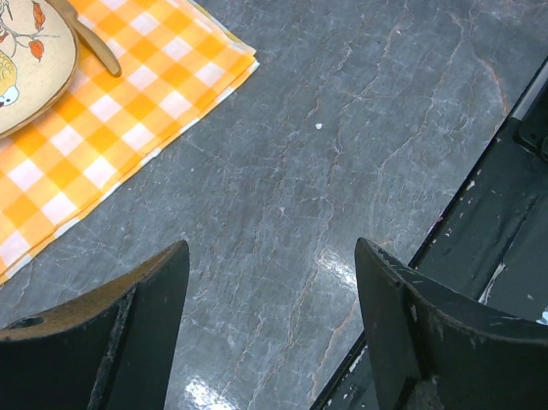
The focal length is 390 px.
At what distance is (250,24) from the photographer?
0.435 m

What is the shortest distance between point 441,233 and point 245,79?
9.99 inches

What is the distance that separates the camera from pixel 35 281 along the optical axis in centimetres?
34.2

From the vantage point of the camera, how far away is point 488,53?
43.0 centimetres

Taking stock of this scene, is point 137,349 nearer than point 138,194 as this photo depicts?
Yes

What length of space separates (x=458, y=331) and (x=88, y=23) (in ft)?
1.599

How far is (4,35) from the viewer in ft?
1.347

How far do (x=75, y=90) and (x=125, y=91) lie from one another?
0.052 metres

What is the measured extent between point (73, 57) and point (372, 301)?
398 millimetres

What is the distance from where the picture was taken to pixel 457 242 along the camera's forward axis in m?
0.360

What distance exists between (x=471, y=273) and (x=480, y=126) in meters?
0.159

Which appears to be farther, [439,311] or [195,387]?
[195,387]

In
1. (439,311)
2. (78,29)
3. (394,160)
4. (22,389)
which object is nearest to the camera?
(22,389)

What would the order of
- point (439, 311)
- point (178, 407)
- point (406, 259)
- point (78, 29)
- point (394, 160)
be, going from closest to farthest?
point (439, 311), point (178, 407), point (406, 259), point (394, 160), point (78, 29)

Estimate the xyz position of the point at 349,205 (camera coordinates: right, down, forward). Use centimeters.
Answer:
(7.3, 0.0, 37.1)

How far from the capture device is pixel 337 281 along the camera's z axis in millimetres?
348

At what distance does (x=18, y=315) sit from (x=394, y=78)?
1.421 feet

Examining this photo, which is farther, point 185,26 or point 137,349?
point 185,26

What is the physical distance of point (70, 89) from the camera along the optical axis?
398 mm

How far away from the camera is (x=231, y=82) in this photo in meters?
0.398

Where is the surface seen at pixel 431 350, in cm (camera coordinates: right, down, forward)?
(3.2, 2.9, 7.7)

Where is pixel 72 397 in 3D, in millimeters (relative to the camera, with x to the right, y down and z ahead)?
(-34, 33, 65)

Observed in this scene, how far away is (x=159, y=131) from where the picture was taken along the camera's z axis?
382mm
